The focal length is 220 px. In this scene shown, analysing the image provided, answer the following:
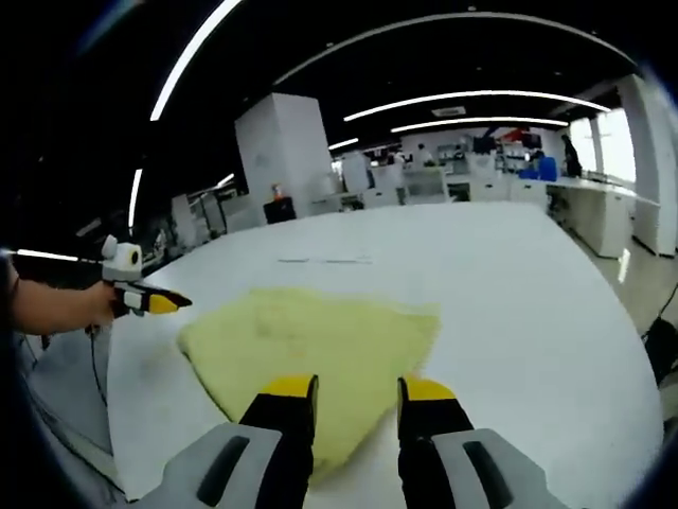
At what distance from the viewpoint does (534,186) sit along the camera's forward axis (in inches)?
56.59

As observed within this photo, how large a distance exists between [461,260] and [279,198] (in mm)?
2952

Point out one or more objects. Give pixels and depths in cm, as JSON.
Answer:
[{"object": "table", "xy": [530, 308], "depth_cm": 19.0}, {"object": "pale strip", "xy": [325, 260], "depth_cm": 50.6}]

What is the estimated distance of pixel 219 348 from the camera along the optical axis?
0.255 metres

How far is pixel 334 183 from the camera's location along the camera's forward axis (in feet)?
9.212

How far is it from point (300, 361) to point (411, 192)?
2.258m

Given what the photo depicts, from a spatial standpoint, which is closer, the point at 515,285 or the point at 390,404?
the point at 390,404

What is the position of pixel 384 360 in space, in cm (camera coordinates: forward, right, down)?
(18.9, 3.1, 8.0)

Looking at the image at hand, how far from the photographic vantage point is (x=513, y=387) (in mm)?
119

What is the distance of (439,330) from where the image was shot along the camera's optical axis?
0.214 m

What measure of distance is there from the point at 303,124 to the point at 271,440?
395.1 centimetres

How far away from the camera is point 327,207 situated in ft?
10.644

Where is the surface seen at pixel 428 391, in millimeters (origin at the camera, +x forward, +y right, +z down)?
(84, 35, 53)

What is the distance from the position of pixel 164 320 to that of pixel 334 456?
1.686 feet

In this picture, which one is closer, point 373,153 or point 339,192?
point 339,192

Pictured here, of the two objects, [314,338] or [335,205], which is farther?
[335,205]

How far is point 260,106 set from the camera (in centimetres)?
264.9

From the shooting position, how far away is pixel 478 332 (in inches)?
7.51
